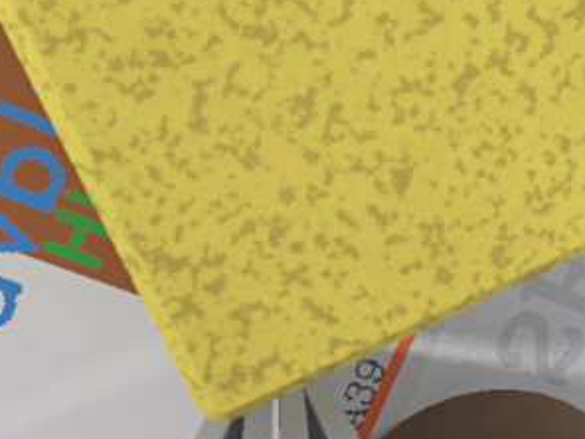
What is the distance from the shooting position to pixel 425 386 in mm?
115

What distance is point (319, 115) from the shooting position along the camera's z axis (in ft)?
0.223

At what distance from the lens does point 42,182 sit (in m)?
0.100

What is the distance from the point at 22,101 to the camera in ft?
0.320

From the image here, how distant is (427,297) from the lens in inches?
2.89

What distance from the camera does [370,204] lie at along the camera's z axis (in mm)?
70

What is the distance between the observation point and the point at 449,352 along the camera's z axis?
0.375 ft
